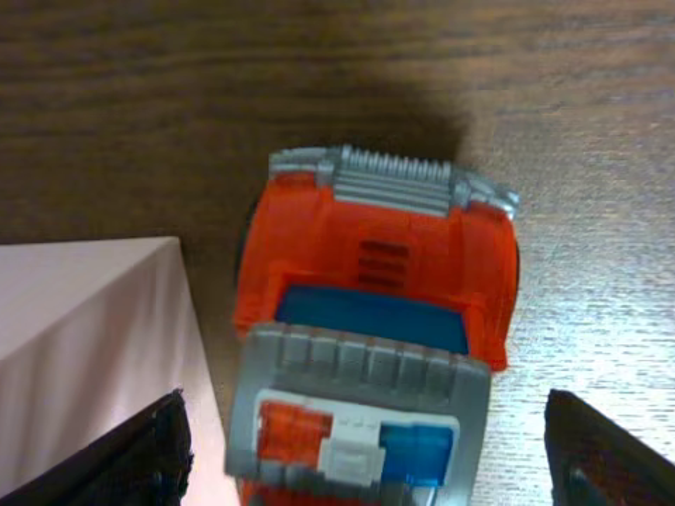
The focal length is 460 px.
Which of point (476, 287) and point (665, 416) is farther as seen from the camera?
point (665, 416)

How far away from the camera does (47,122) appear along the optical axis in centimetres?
13.1

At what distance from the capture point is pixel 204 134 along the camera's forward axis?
0.126m

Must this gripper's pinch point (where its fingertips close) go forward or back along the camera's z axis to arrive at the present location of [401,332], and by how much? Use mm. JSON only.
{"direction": "back", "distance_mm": 21}

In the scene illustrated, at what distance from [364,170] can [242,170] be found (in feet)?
0.159

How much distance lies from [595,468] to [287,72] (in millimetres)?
109

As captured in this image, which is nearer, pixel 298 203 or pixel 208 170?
pixel 298 203

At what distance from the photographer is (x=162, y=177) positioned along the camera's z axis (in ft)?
0.433

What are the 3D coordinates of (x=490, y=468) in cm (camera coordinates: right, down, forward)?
(5.3, 7.4, 15.5)

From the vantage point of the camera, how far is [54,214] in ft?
0.462

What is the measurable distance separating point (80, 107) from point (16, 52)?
21 mm

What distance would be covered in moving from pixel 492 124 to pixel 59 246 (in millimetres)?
130

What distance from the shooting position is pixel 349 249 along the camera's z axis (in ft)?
0.273

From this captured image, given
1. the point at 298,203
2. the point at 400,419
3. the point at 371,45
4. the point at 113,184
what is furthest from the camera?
the point at 113,184

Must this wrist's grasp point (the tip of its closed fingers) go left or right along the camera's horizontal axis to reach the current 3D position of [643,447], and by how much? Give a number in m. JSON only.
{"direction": "right", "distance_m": 0.044}

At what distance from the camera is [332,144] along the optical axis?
0.122m

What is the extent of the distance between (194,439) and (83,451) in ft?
0.278

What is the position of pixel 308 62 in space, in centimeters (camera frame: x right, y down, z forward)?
(-0.7, -4.8, 11.6)

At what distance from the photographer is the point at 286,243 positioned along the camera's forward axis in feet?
0.285

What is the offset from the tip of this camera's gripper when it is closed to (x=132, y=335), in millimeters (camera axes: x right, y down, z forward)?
(-56, -13, 25)

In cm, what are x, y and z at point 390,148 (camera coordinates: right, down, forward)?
(1.4, -2.8, 12.1)

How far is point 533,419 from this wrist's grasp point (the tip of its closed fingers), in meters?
0.081

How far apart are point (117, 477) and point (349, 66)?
100mm

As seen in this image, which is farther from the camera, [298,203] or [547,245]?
[547,245]

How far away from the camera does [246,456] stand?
7.2 cm

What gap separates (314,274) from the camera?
83 millimetres

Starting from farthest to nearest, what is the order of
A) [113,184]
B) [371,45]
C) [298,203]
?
[113,184]
[371,45]
[298,203]
